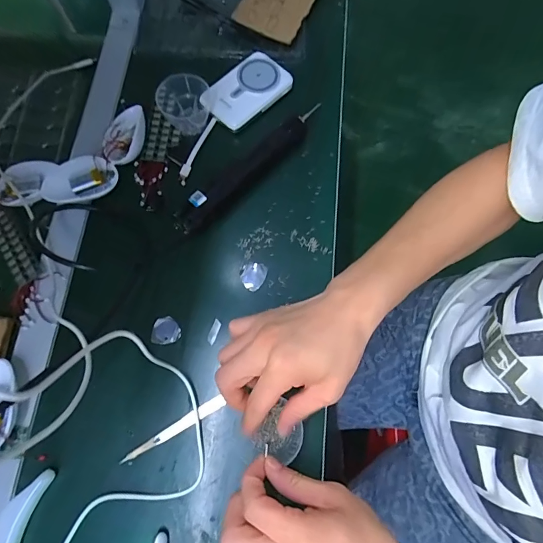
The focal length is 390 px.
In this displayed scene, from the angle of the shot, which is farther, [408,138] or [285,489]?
[408,138]

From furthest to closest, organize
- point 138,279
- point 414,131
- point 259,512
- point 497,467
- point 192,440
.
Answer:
point 414,131
point 138,279
point 192,440
point 497,467
point 259,512

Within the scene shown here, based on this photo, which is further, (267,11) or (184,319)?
(267,11)

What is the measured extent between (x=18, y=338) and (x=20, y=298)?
4.5 cm

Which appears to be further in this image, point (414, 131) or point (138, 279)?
point (414, 131)

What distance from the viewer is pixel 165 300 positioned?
0.437 metres

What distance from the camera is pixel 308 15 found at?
0.558m

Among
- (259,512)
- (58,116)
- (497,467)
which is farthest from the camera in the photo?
(58,116)

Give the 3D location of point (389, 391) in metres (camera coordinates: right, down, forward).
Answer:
(0.167, 0.170, 0.544)

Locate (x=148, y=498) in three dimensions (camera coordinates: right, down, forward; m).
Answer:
(-0.119, 0.220, 0.375)

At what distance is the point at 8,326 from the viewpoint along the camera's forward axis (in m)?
0.423

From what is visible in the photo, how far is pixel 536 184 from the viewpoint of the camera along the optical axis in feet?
1.008

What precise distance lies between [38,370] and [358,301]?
0.339 m

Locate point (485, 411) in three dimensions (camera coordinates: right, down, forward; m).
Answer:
(0.184, 0.121, 0.333)

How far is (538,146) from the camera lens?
0.993 ft

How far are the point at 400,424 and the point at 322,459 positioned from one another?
25.5 cm

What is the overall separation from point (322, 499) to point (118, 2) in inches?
25.66

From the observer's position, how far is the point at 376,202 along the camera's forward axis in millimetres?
1460

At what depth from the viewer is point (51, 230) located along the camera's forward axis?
1.461ft

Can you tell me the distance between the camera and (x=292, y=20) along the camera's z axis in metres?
0.549

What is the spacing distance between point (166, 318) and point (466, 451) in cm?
32.5

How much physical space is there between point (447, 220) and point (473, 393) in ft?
0.510

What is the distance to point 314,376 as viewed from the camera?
0.305 meters
